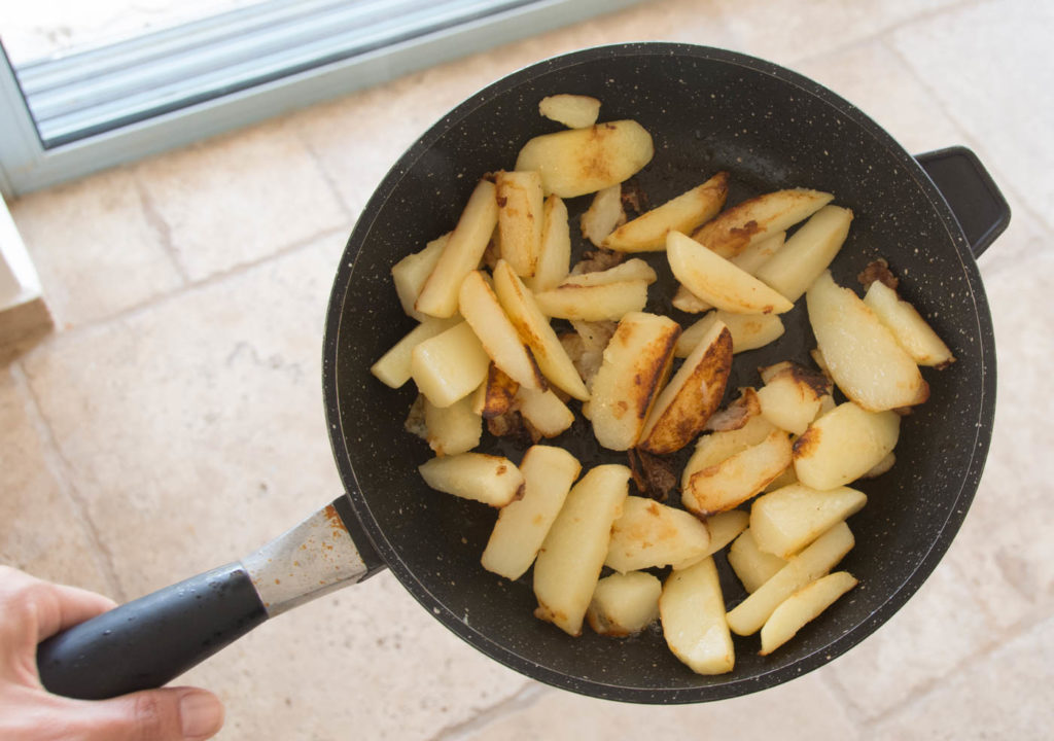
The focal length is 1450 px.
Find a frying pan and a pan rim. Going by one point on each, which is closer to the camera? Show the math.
Frying pan: pixel (458, 530), depth ≈ 66.6 cm
Pan rim: pixel (650, 691), depth ≈ 59.6 cm
Comparison: 59.6 < 66.6
Closer: pan rim
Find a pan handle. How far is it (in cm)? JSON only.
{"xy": [202, 610], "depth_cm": 57.5}
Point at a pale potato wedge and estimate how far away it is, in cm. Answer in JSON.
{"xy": [578, 547], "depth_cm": 62.8}
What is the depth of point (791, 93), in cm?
66.5
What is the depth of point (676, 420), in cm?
63.9
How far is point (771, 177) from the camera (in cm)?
70.3
